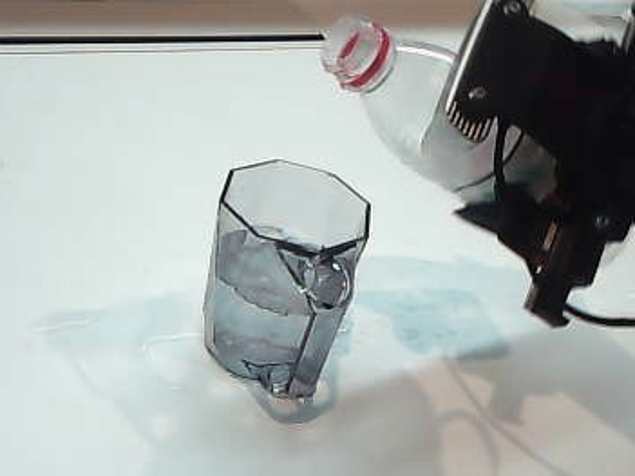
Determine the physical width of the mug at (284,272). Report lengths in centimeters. roughly 7.7 cm
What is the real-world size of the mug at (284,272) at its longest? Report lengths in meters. roughly 0.124 m
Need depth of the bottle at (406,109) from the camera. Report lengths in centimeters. roughly 41.5 cm
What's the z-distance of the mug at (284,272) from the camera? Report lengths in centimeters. roughly 40.1 cm
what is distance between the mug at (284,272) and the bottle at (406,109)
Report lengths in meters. roughly 0.103 m
